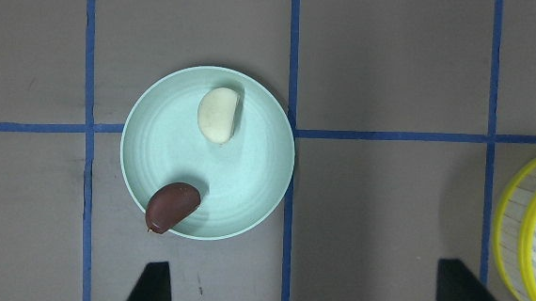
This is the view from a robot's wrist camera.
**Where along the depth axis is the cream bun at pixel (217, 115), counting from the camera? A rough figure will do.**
0.48m

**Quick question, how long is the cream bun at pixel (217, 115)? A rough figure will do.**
0.06m

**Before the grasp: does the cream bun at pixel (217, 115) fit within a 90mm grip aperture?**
Yes

